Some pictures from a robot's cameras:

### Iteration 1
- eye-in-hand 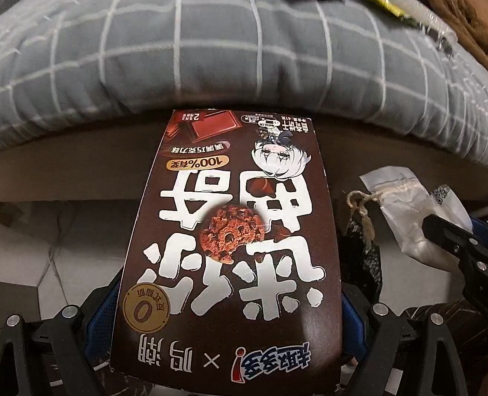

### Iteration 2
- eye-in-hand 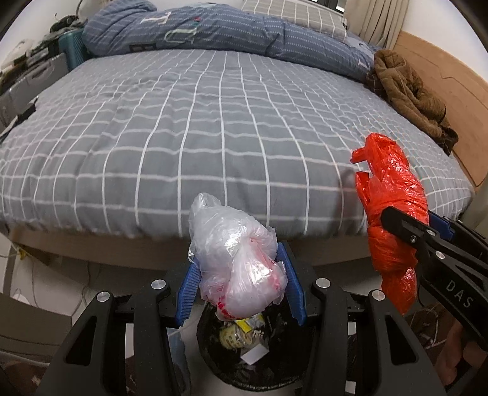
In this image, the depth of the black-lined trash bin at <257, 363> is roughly 380 millimetres.
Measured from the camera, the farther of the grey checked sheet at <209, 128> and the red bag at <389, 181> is the grey checked sheet.
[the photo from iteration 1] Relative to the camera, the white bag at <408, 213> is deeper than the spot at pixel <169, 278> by 59 millimetres.
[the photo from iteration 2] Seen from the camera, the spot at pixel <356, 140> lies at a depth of 305 millimetres.
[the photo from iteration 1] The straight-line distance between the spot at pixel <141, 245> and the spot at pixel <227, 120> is 88 millimetres.
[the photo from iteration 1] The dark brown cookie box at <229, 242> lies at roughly 92 millimetres from the camera.
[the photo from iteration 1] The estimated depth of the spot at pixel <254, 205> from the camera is 103 millimetres.
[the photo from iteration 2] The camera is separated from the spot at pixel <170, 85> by 337 millimetres.
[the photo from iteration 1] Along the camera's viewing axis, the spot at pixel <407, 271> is 590 millimetres out.
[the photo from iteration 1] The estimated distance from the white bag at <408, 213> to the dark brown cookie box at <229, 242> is 141 millimetres.
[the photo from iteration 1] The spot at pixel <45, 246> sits 487 millimetres from the camera.
